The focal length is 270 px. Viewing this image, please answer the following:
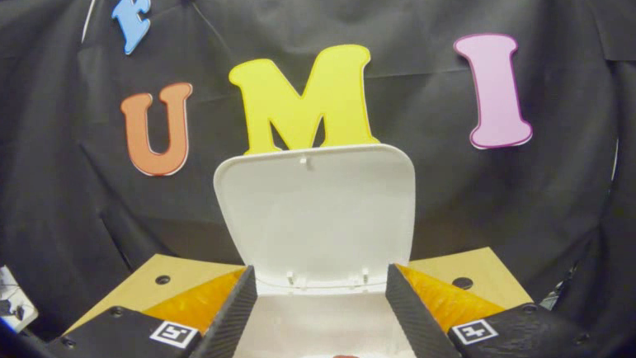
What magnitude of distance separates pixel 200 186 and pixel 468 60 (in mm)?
814

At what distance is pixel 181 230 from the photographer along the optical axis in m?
0.796

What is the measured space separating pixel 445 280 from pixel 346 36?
758 mm

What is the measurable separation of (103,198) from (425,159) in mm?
1147

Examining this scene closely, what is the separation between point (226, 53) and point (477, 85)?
0.642 meters

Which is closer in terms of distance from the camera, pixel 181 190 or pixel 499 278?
pixel 499 278

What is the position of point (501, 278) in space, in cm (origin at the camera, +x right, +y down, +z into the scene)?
(49.1, 32.4, 54.2)

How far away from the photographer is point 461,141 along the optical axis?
550 millimetres

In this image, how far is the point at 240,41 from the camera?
0.584 m

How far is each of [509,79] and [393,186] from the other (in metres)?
0.510

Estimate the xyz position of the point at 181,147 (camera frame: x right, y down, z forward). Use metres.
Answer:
(-0.406, -0.098, 0.701)

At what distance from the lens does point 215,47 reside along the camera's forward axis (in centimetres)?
59.7

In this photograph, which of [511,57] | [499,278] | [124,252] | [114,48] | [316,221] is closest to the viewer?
[316,221]

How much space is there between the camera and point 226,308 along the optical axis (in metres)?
0.103

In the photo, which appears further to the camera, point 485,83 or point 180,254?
point 180,254

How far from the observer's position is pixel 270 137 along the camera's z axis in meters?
0.654

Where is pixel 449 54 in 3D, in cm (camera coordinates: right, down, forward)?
(30.8, -32.1, 49.5)

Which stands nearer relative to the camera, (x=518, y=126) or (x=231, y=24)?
(x=518, y=126)

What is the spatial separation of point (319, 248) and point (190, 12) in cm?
80.5

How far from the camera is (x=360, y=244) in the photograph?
275mm

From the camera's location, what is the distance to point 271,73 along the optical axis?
59.7 centimetres

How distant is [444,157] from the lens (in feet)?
1.889

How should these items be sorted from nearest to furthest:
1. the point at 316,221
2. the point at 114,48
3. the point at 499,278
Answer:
the point at 316,221, the point at 499,278, the point at 114,48
